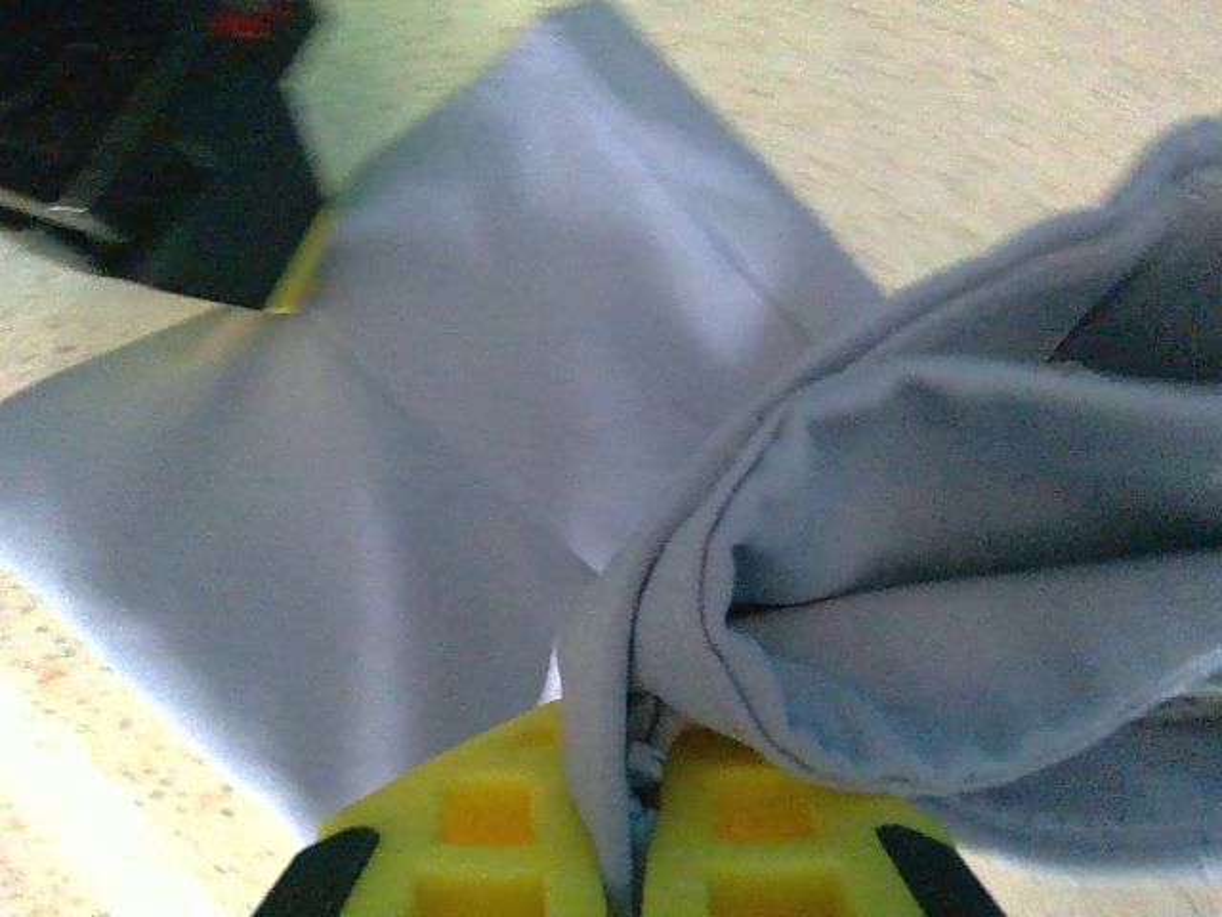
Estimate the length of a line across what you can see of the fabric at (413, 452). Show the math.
Physical size: about 25.9 cm
Endpoints: (115, 664), (785, 189)
Size in pixels = sqrt((785 - 115)^2 + (664 - 189)^2) = 821 px
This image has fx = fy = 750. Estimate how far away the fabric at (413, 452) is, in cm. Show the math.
Depth = focal length * physical size / size in pixels = 750 * 25.9 / 821 = 23.7 cm
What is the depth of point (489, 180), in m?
0.252
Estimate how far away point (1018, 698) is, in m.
0.085
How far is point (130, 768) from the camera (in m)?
0.201
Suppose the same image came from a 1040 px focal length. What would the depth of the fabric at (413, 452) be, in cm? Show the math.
Depth = focal length * physical size / size in pixels = 1040 * 25.9 / 821 = 32.8 cm
